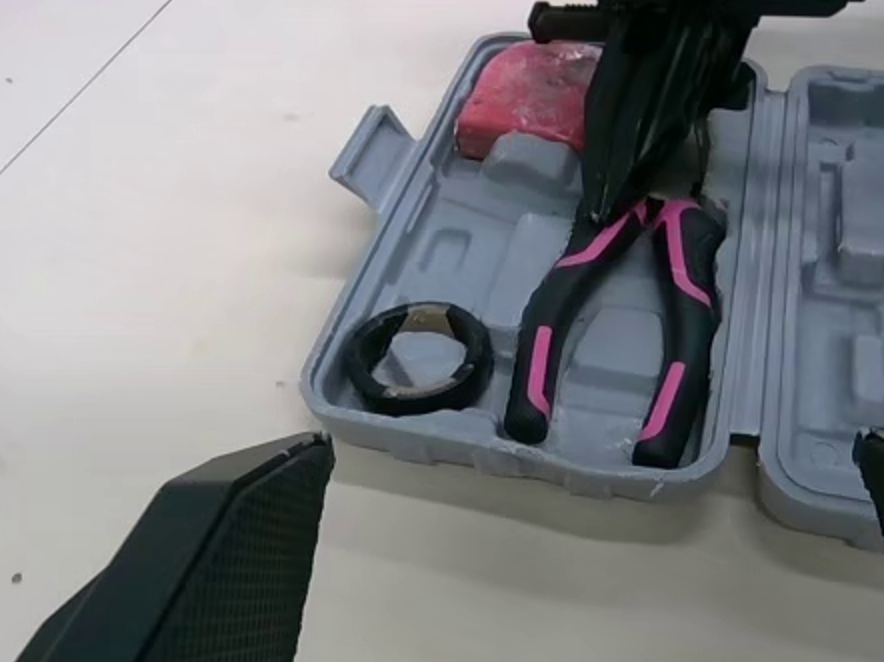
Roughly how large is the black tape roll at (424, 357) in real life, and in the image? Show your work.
Actual size ~ 4.4 cm
Edges: (343, 369), (493, 348)
Apparent size = sqrt((493 - 343)**2 + (369 - 348)**2) = 151 px
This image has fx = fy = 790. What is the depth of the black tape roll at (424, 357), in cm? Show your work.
Distance = focal length * actual size / apparent size = 790 * 4.4 / 151 = 23.0 cm
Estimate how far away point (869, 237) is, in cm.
24.7
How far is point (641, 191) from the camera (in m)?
0.254
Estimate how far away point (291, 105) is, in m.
0.348
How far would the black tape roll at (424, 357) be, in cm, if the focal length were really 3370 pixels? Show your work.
Distance = focal length * actual size / apparent size = 3370 * 4.4 / 151 = 98.2 cm
